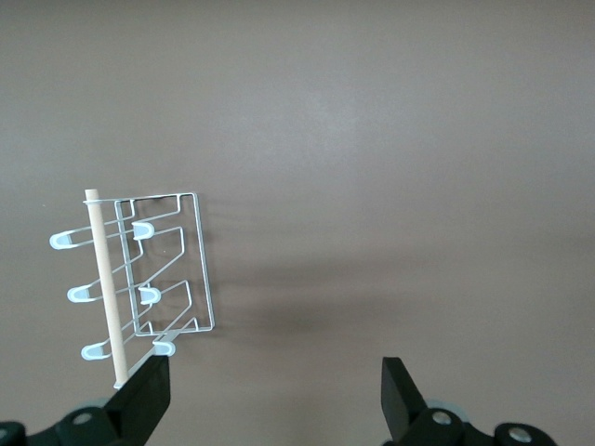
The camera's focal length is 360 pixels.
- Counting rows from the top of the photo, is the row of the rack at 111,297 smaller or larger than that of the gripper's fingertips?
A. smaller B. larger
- A
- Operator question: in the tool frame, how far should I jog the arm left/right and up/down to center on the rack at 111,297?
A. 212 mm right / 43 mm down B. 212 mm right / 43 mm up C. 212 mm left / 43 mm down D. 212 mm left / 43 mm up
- C
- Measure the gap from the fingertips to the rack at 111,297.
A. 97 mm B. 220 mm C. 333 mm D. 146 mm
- C
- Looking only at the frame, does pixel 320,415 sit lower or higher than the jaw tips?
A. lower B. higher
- A
